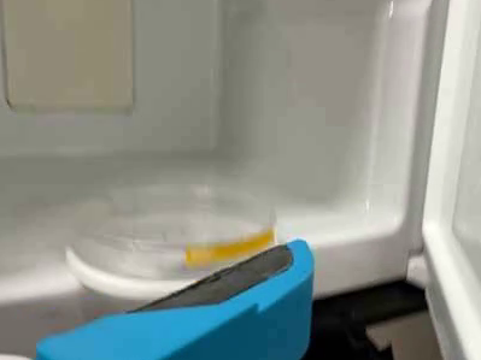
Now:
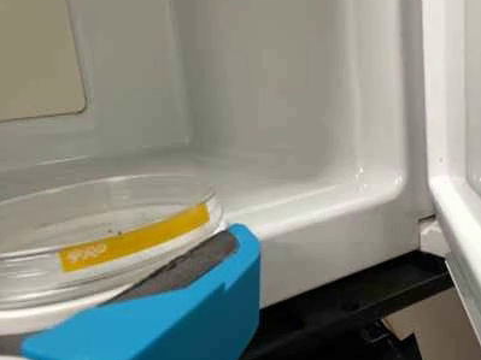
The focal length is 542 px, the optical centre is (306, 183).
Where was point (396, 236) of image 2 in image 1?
[388, 265]
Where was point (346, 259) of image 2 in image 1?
[345, 279]
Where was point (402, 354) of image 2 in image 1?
[377, 359]
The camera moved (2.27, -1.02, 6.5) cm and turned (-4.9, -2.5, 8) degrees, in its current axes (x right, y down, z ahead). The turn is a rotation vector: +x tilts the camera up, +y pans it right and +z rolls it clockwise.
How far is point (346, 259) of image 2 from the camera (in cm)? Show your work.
In image 1: (345, 279)
Lens distortion: small
Without the rotation = (345, 279) rotated by (4.9, 2.5, -8) degrees = (378, 224)
Shift in y = 224 - 259 = -35 px
Pixels from centre = 224 - 183 = 41 px
Depth = (focal length · move down - pixels from centre · move ahead) / shift = (542 · (-1.02) - 41 · 6.5) / (-35) = (-552.84 - 266.5) / (-35) = -819.34 / (-35) = 23.4 cm
